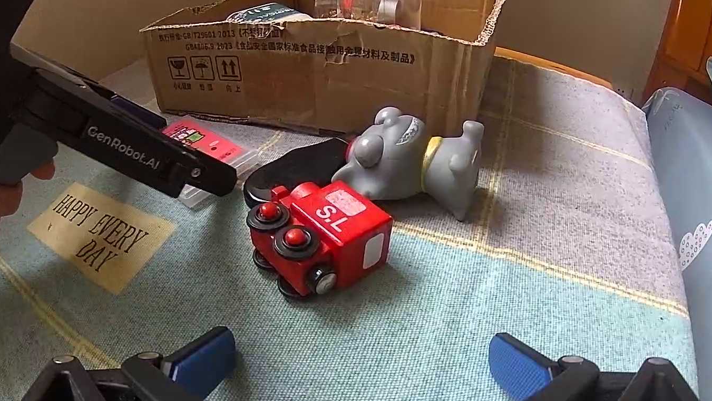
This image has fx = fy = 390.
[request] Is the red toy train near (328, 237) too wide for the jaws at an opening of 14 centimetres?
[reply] No.
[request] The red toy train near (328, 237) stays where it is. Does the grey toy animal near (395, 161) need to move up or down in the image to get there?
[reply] Down.
